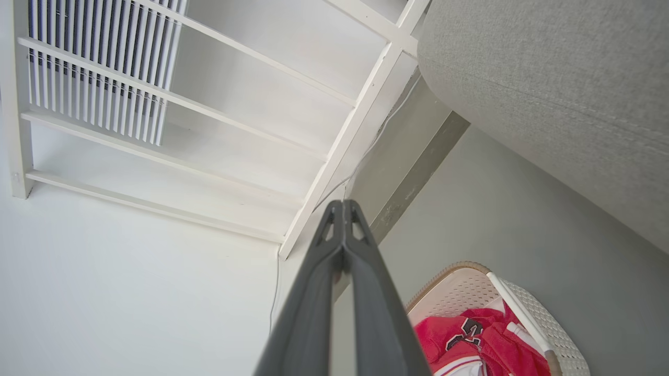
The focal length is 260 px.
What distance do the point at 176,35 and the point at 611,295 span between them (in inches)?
37.89

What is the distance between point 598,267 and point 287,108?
928 millimetres

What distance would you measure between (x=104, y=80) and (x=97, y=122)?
147 mm

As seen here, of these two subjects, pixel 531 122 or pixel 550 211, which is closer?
pixel 531 122

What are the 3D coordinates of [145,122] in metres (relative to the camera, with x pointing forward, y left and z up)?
(0.733, 0.554, 0.188)

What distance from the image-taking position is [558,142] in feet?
0.61

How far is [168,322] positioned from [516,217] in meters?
1.04

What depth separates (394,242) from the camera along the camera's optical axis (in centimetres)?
78.6

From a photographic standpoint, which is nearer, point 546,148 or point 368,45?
point 546,148

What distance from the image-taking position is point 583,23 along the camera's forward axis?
15.4cm

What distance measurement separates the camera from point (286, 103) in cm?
95.7

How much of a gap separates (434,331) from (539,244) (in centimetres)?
23.8

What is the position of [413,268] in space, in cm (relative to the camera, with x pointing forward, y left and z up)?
(68.9, -21.1, -21.9)

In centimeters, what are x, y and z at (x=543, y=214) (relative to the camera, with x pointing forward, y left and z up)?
(44.1, -36.7, -4.8)

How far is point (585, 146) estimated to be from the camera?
0.536 ft

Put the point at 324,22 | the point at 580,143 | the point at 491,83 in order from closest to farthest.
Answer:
the point at 580,143
the point at 491,83
the point at 324,22

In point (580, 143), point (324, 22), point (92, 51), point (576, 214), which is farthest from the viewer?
point (324, 22)

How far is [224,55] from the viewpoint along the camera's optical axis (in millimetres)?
841

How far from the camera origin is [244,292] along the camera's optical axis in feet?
3.10

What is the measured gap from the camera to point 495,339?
395mm

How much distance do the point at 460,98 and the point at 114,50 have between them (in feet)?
2.60

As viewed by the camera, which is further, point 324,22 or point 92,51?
point 324,22

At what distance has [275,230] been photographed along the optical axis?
102.7cm
